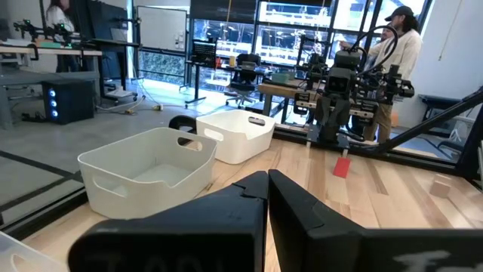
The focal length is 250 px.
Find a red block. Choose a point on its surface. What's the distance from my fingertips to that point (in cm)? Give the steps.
Where the fingertips would meet: pixel (266, 181), depth: about 11.0 cm
Red block: pixel (341, 170), depth: about 57.5 cm
Forward = object depth - fingertip depth = 57.5 - 11.0 = 46.5 cm
Right of the fingertips: about 21.9 cm
Down from the fingertips: about 5.6 cm
Total distance = sqrt(forward^2 + right^2 + down^2) = sqrt(46.5^2 + 21.9^2 + 5.6^2) = 51.7 cm
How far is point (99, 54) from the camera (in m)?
3.294
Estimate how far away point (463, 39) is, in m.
3.502
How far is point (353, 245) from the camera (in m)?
0.038
